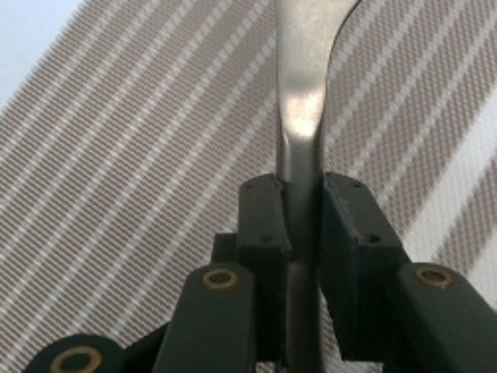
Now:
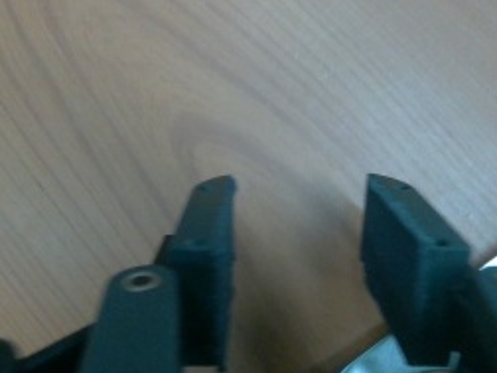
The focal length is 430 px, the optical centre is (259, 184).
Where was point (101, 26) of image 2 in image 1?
out of view
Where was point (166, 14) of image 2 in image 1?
out of view
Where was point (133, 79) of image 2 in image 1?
out of view
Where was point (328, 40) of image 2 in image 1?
out of view
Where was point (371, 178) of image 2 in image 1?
on the gripper
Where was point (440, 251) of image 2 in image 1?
on the gripper
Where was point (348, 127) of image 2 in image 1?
out of view
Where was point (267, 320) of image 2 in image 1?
out of view
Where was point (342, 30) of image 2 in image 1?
out of view
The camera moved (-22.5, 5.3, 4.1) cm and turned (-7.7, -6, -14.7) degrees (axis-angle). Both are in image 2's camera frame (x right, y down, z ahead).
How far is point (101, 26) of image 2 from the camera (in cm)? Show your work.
Same point in image 1: out of view, so can't triangulate
Depth ~ 15.0 cm
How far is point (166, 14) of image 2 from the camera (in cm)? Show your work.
Same point in image 1: out of view, so can't triangulate
Depth ~ 14.7 cm
